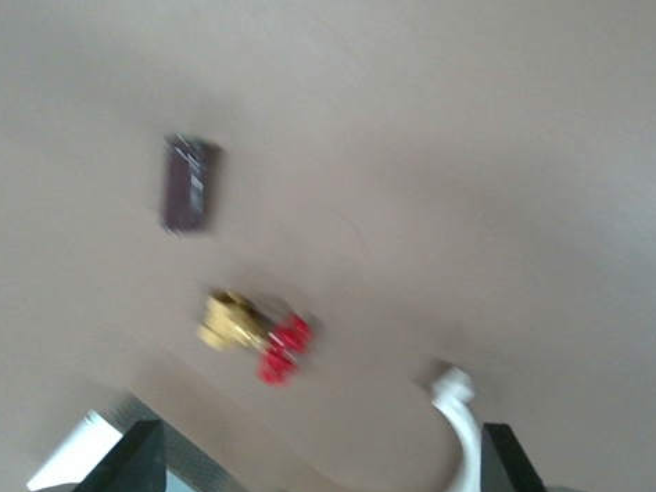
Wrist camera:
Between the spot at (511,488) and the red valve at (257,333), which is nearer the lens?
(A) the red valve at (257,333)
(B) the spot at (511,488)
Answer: B
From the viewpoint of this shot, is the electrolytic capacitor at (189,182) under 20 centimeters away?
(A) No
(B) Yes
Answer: A
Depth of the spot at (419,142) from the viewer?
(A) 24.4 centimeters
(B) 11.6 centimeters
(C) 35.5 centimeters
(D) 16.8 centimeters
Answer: C
